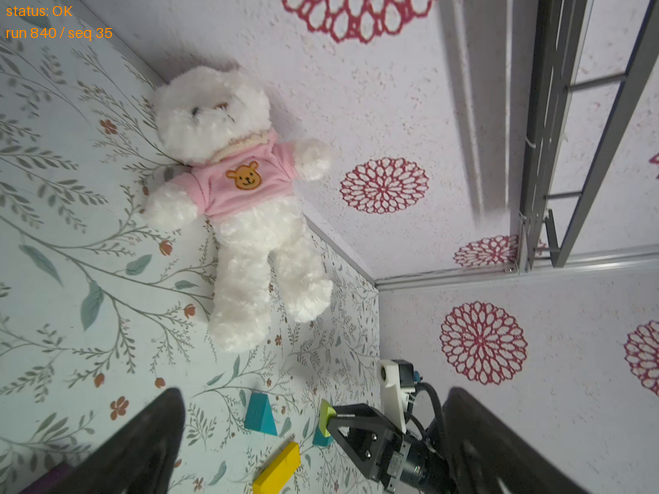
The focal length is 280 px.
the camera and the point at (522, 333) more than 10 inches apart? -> Yes.
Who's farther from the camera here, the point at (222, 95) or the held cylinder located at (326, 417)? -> The held cylinder located at (326, 417) is further away.
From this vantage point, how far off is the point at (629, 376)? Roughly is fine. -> Its depth is about 25 inches.
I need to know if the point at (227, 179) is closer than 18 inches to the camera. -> Yes.
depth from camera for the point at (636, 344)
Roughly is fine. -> It's about 26 inches away.
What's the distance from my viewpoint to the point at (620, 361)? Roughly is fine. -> The point at (620, 361) sits about 26 inches away.
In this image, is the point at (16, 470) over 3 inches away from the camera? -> Yes.
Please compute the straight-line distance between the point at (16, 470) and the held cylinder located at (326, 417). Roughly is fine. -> About 12 inches, straight-line.
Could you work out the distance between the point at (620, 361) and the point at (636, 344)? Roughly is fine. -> Around 2 inches.
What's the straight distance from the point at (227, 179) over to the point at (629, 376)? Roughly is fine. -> That's roughly 36 inches.
